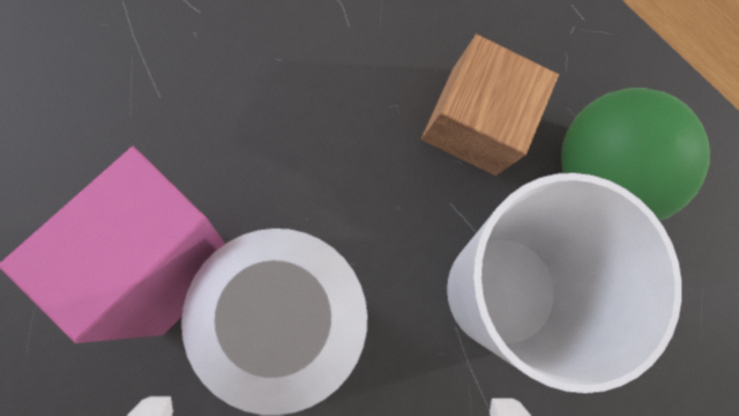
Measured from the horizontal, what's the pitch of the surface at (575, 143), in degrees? 79 degrees
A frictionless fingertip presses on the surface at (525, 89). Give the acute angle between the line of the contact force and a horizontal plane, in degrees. 90 degrees
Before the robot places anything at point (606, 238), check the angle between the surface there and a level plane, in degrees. 82 degrees
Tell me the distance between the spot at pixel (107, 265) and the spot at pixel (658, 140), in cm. 25.4cm
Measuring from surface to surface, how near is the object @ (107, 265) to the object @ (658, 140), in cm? 18.1cm
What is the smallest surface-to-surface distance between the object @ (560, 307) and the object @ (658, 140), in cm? 2.0cm
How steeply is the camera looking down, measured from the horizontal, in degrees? 77 degrees
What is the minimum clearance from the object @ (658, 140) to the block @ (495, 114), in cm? 2.0cm
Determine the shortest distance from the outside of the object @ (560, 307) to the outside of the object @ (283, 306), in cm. 4.9cm
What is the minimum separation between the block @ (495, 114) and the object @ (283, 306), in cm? 9.9cm
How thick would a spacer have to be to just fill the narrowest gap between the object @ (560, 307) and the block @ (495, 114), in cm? 2.8cm
